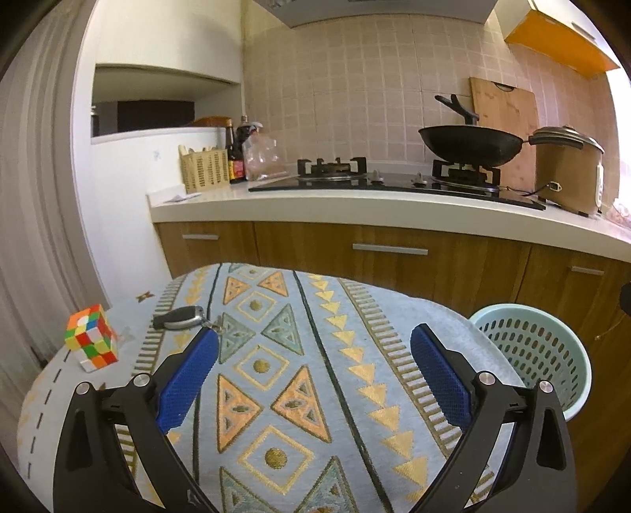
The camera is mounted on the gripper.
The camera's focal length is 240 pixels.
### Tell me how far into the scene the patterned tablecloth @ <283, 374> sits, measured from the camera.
21.4 cm

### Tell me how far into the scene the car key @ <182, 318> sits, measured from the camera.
26.8 cm

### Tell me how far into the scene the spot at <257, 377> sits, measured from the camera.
21.1 cm

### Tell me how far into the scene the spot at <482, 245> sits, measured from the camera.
37.0 cm

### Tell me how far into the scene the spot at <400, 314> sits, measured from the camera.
28.6 cm

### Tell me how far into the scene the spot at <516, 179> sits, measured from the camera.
64.8 cm

